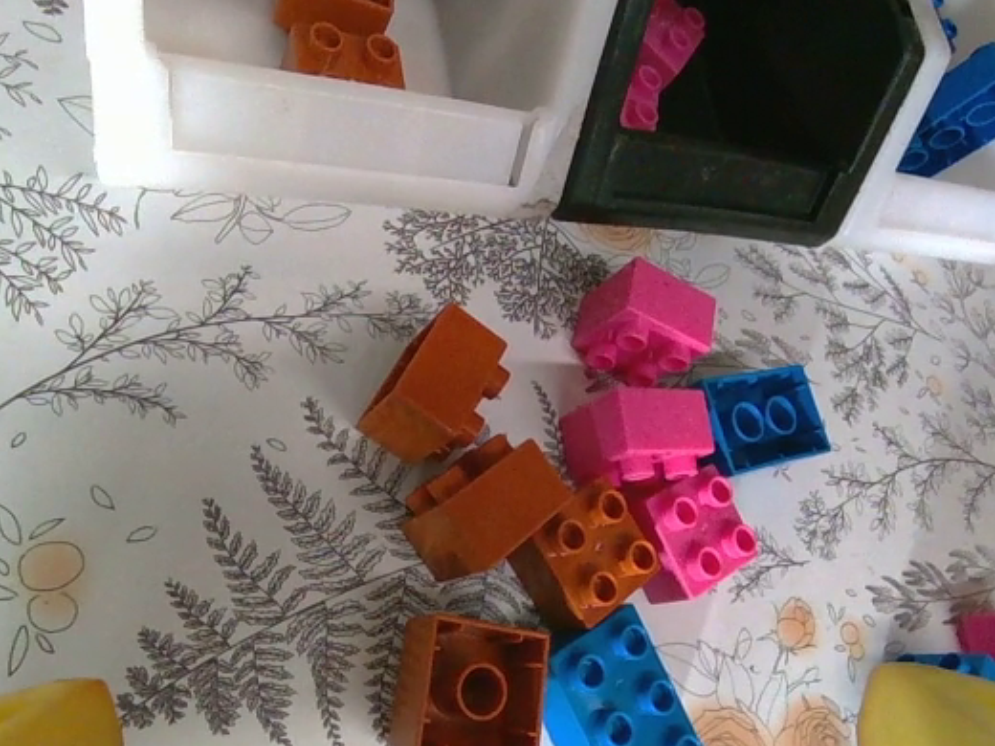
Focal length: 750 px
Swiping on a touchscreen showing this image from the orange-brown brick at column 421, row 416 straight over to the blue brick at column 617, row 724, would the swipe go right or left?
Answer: right
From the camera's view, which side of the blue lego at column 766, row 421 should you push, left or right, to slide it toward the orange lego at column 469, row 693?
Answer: right
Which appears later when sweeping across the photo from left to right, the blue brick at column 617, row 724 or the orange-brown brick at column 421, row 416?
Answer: the blue brick
